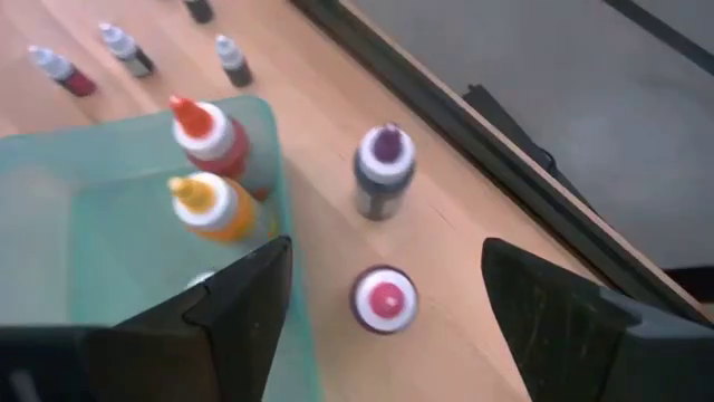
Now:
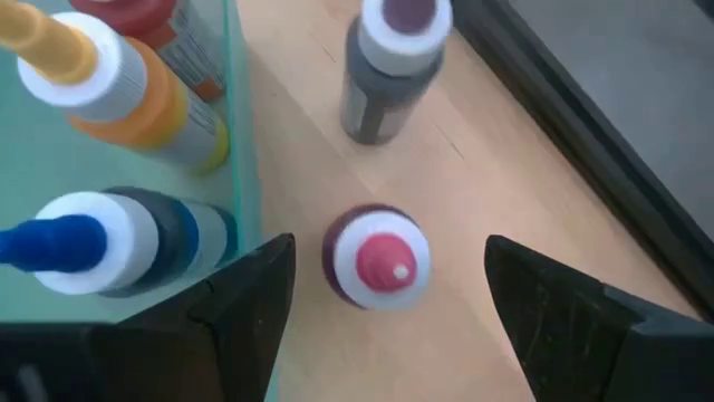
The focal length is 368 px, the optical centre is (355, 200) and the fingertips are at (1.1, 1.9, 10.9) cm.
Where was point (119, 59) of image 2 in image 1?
[225, 195]
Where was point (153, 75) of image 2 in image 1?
[239, 198]
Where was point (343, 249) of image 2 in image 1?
[364, 295]
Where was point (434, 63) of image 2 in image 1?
[408, 174]
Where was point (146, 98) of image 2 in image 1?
[236, 212]
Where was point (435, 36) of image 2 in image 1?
[405, 162]
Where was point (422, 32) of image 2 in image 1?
[396, 161]
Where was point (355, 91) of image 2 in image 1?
[362, 191]
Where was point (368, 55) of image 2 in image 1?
[366, 173]
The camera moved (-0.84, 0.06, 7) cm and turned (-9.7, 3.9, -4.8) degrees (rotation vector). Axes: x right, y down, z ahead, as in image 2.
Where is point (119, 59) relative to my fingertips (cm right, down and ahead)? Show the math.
In image 1: (225, 195)
Lens distortion: small
Without the rotation = (225, 195) rotated by (9.7, -3.9, 4.8) degrees = (197, 118)
Parallax in x = 197 - 119 = 78 px
Pixels from centre = 197 - 355 = -158 px
Depth = (focal length × move right - pixels from centre × move ahead) / parallax = (368 × (-0.84) - (-158) × 7) / 78 = (-309.12 - (-1106)) / 78 = 796.88 / 78 = 10.2 cm
Right of the camera = (x - centre x) × depth / focal length = (119 - 355) × 10.2 / 368 = -6.5 cm
Down from the camera = (y - centre y) × depth / focal length = (59 - 200) × 10.2 / 368 = -3.9 cm
Offset = (right, down, depth) - fingertips = (-6.5, -3.9, 10.2) - (1.1, 1.9, 10.9) = (-7.6, -5.8, -0.7) cm
Would closing now pinch that exact spot? no
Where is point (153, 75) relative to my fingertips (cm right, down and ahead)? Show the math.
In image 1: (239, 198)
Lens distortion: small
Without the rotation = (239, 198) rotated by (9.7, -3.9, 4.8) degrees = (212, 123)
Parallax in x = 212 - 153 = 59 px
Pixels from centre = 212 - 355 = -143 px
Depth = (focal length × move right - pixels from centre × move ahead) / parallax = (368 × (-0.84) - (-143) × 7) / 59 = (-309.12 - (-1001)) / 59 = 691.88 / 59 = 11.7 cm
Right of the camera = (x - centre x) × depth / focal length = (153 - 355) × 11.7 / 368 = -6.4 cm
Down from the camera = (y - centre y) × depth / focal length = (75 - 200) × 11.7 / 368 = -4.0 cm
Offset = (right, down, depth) - fingertips = (-6.4, -4.0, 11.7) - (1.1, 1.9, 10.9) = (-7.5, -5.9, 0.8) cm
Would closing now pinch that exact spot? no
